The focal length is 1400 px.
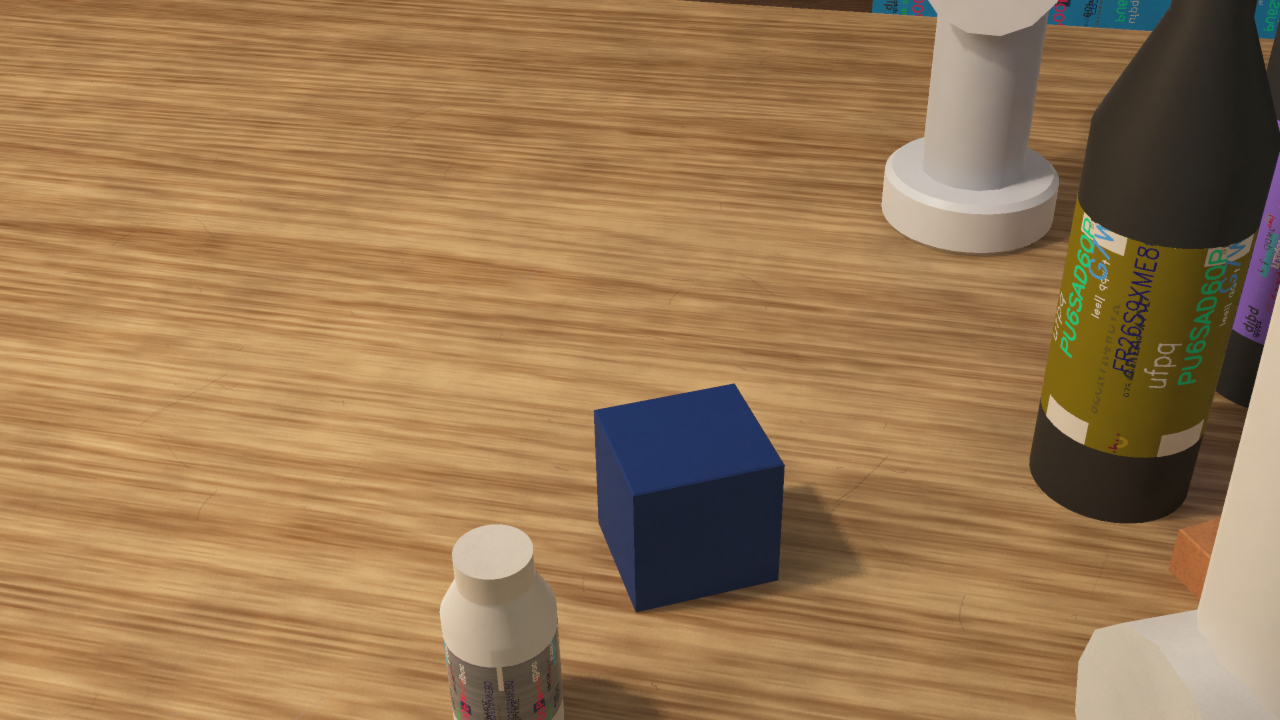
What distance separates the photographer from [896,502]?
26.75 inches

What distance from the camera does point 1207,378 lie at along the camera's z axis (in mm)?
625

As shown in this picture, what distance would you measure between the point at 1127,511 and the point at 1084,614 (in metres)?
0.069

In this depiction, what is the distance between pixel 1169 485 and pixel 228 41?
0.855 meters

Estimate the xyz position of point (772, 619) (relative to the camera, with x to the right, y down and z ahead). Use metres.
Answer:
(0.058, 0.114, 0.616)

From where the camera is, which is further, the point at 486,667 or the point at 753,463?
the point at 753,463

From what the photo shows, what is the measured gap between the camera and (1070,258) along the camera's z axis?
62.6 cm

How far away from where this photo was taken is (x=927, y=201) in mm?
861

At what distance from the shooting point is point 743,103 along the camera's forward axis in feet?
3.478

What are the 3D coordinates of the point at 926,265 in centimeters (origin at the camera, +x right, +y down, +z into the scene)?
(17.6, -5.8, 86.1)

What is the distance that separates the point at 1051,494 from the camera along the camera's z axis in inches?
26.72

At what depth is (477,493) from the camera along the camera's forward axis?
2.263 feet

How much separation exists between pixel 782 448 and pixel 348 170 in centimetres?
42.1

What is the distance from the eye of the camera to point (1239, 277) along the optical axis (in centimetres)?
59.8

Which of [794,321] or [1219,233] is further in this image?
[794,321]

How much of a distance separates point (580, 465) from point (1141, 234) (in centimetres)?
28.8
